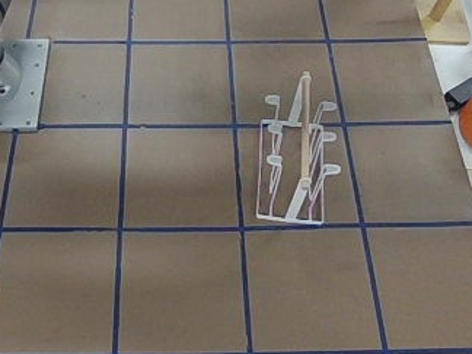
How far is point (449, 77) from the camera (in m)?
1.335
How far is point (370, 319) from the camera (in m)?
0.973
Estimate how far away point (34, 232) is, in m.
1.061
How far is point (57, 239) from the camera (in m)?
1.052
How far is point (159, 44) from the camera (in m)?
1.295
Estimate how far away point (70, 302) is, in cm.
99.2
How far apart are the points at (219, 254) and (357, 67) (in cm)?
56.6
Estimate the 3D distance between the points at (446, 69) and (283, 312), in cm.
78.7
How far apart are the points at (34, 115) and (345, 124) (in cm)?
68.5
